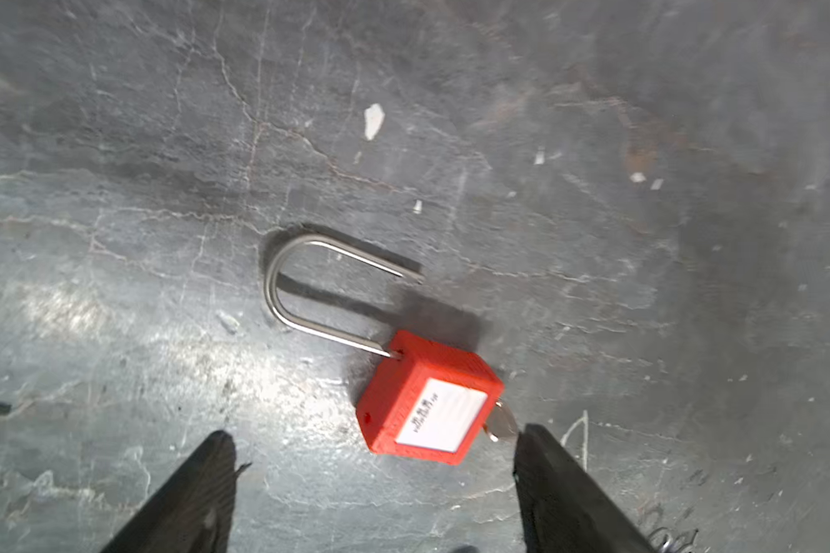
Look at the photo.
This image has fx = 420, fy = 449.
Operator: From the viewpoint of someone looking back toward the camera, is the metal shackle seen at x=271, y=284 right of the red padlock seen at x=416, y=398?
Robot: yes
Operator: To bring the metal shackle seen at x=271, y=284 into the middle of the view after focusing on the red padlock seen at x=416, y=398, should I tell the operator to pan left or right?
Robot: left
